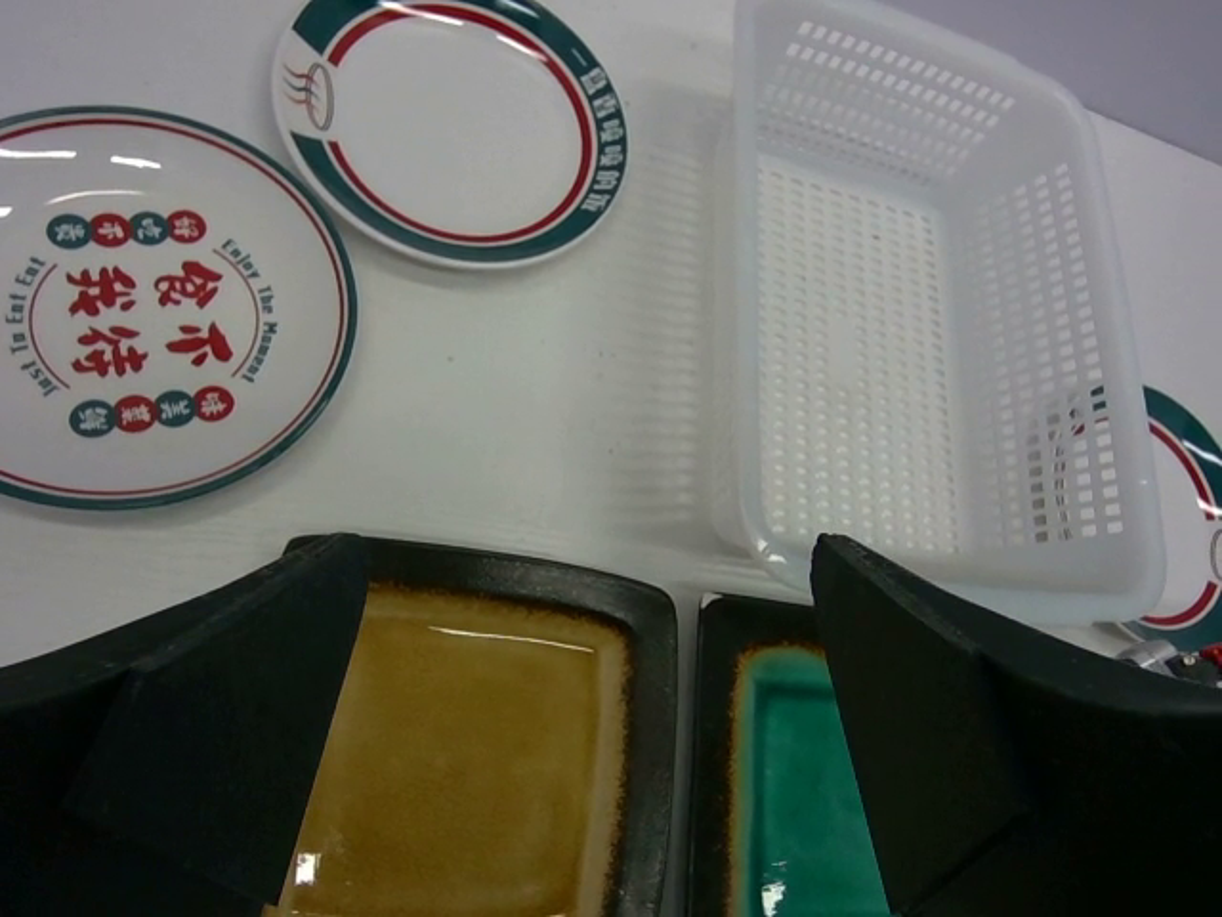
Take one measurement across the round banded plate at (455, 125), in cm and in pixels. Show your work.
Real size: about 19.4 cm
Edge pixels: (283, 133), (625, 133)
Apparent size = 625 - 283 = 342 px
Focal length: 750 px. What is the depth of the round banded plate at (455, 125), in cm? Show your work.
Distance = focal length * real size / apparent size = 750 * 19.4 / 342 = 42.5 cm
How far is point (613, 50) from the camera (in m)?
0.49
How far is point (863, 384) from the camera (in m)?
0.48
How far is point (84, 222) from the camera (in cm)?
35.4
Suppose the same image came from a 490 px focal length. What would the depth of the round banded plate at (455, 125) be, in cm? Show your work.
Distance = focal length * real size / apparent size = 490 * 19.4 / 342 = 27.8 cm
